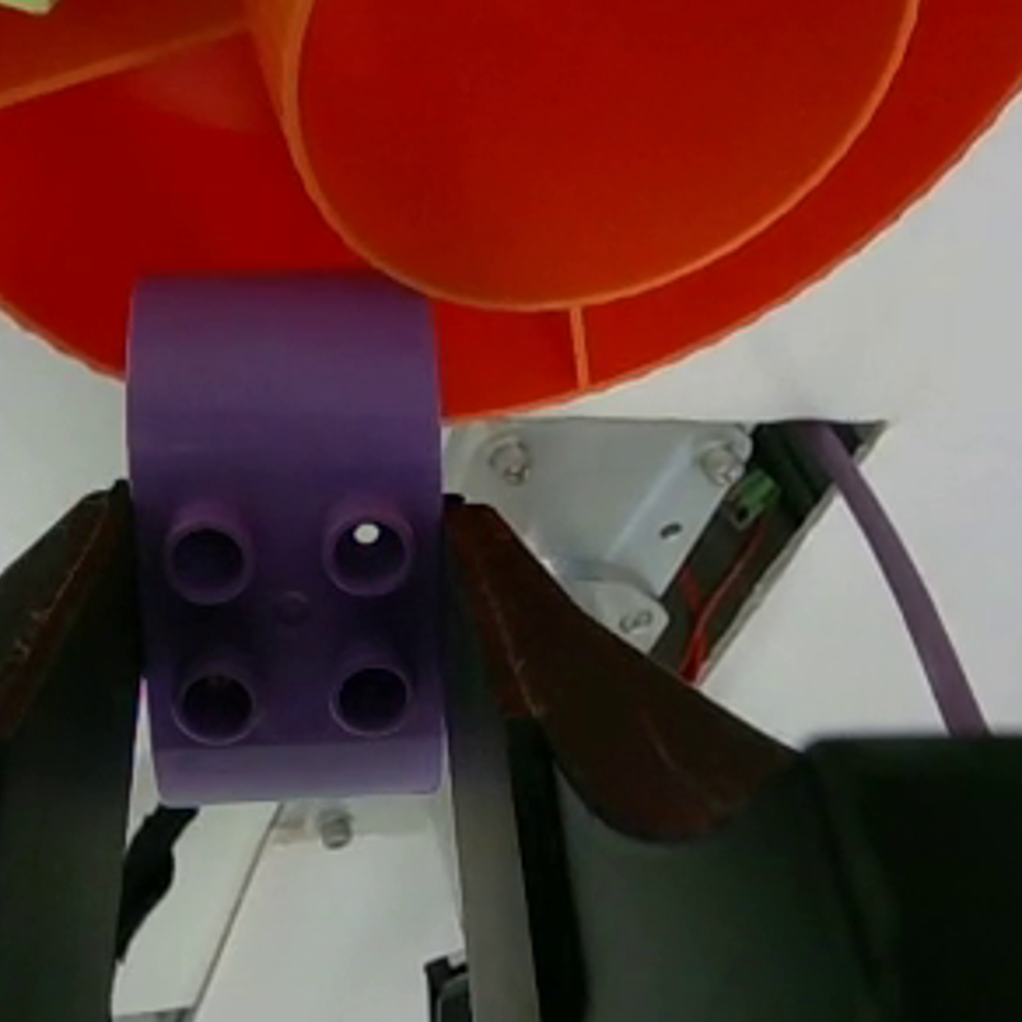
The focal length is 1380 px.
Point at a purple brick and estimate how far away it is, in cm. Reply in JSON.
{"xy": [285, 432], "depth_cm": 13.6}
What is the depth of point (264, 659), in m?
0.14
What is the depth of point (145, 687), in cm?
14.3
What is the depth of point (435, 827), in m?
0.44
